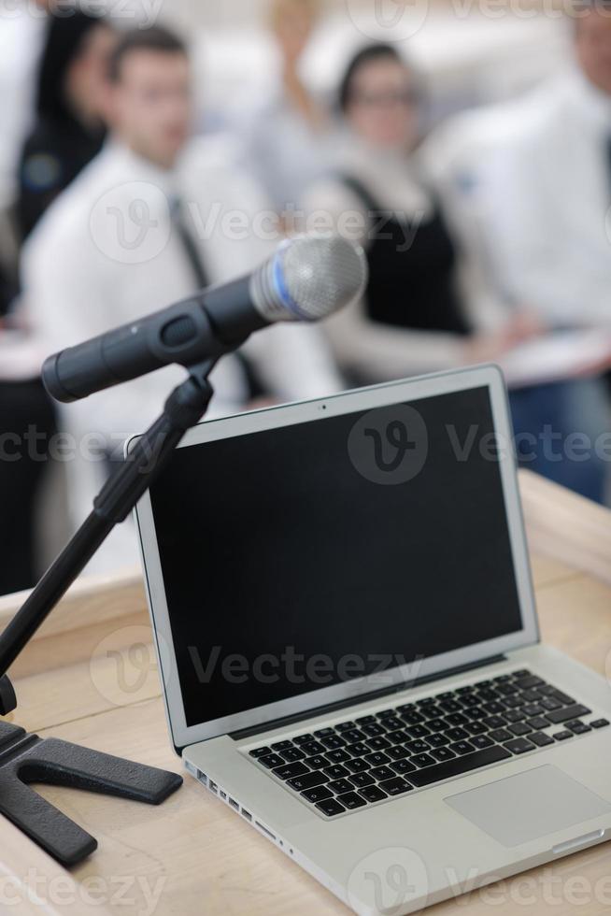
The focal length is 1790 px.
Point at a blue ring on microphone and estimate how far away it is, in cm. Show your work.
Position in the image: (285, 289)
Edge pixels: (274, 258), (297, 317)
Size in the image = √((297 − 274)² + (317 − 258)²) = 63 px
Actual size ≈ 4.3 cm
Distance = focal length × actual size / size in the image = 1790 × 4.3 / 63 = 122.2 cm
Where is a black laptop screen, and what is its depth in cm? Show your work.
Position in the image: (333, 550)
Edge pixels: (171, 617), (499, 485)
Size in the image = √((499 − 171)² + (617 − 485)²) = 354 px
Actual size ≈ 31.8 cm
Distance = focal length × actual size / size in the image = 1790 × 31.8 / 354 = 160.8 cm
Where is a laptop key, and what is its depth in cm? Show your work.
Position in the image: (459, 765)
Edge pixels: (410, 781), (508, 751)
Size in the image = √((508 − 410)² + (781 − 751)²) = 102 px
Actual size ≈ 8.7 cm
Distance = focal length × actual size / size in the image = 1790 × 8.7 / 102 = 152.7 cm
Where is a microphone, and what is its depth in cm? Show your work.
Position in the image: (216, 316)
Edge pixels: (45, 386), (364, 257)
Size in the image = √((364 − 45)² + (386 − 257)²) = 344 px
Actual size ≈ 24.3 cm
Distance = focal length × actual size / size in the image = 1790 × 24.3 / 344 = 126.4 cm
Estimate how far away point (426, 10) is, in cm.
447.1
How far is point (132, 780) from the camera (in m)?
1.51
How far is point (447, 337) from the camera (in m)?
3.66
